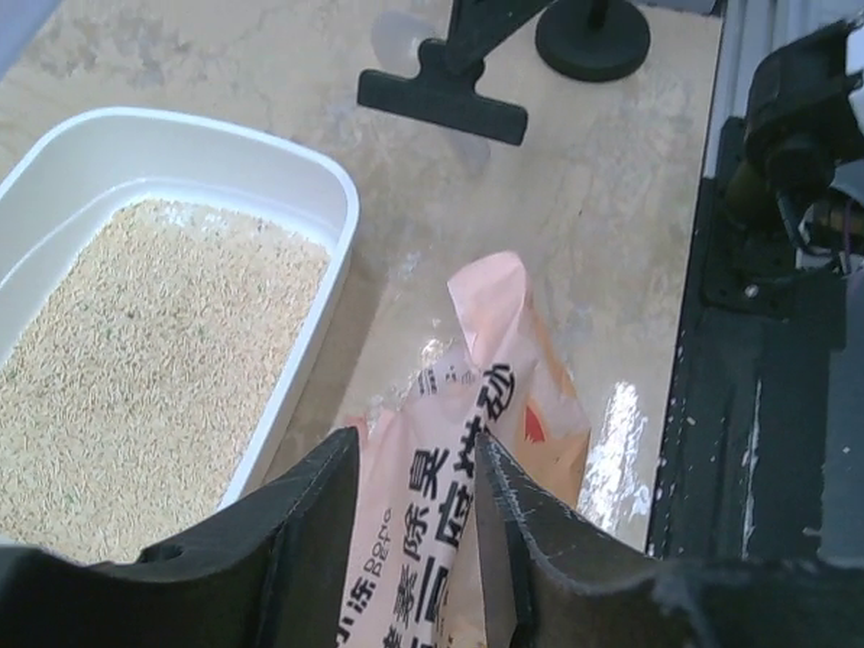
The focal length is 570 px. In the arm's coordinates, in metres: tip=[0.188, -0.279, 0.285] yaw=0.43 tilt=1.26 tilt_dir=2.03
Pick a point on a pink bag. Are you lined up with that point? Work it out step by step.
Pink bag: at (413, 622)
Going straight down, the gripper lands at: (440, 503)
Gap right in the picture ≈ -0.011 m
Gap up in the picture ≈ -0.046 m
Picture right, in the arm's axes = (cos(yaw), sin(yaw)) = (cos(0.43), sin(0.43)) = (0.909, 0.417)
Picture up, in the arm's axes = (-sin(yaw), cos(yaw)) = (-0.417, 0.909)
Move = gap right × picture right + gap up × picture up = -0.011 × (0.909, 0.417) + (-0.046) × (-0.417, 0.909) = (0.009, -0.046) m
New position = tip + move = (0.188, -0.279) + (0.009, -0.046) = (0.197, -0.325) m
Distance to move = √(0.009² + (-0.046)²) = 0.047 m
Lined up (within 0.02 m)? 0.047 ≥ 0.02, so no
